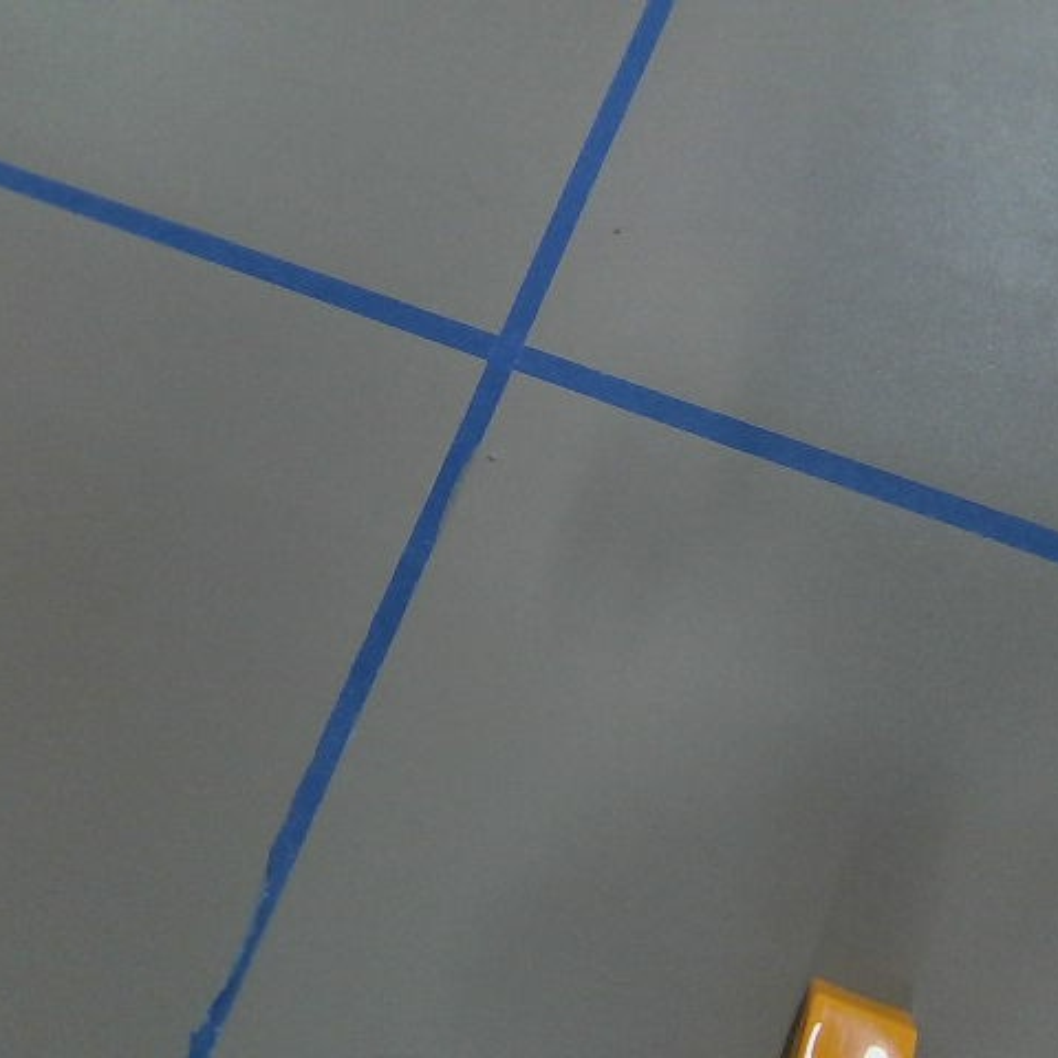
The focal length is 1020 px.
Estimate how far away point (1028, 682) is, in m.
0.329
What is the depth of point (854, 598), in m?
0.341
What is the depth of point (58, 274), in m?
0.402
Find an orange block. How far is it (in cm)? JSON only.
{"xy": [849, 1026], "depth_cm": 29.7}
